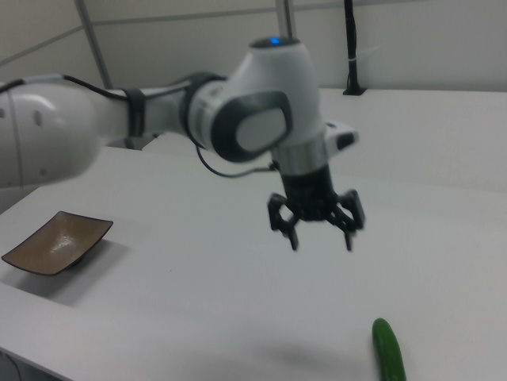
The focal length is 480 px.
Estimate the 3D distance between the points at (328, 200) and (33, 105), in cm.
42.7
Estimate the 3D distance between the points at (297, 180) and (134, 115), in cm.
24.2
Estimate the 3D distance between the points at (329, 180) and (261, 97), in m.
0.19
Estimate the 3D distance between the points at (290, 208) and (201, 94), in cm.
23.8
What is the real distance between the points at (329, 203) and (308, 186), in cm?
5.8
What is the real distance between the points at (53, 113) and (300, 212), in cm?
39.7
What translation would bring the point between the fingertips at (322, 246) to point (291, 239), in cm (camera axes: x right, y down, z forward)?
-5.1, -1.2, -0.4
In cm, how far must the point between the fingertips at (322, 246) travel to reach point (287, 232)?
6.5
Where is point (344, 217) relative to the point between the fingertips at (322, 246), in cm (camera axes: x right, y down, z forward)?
2.9, -5.1, -3.9
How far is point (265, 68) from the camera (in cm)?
59.4
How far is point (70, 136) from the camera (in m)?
0.48
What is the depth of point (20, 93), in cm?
47.2
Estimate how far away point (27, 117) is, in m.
0.46
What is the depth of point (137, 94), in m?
0.63
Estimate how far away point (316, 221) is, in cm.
75.6
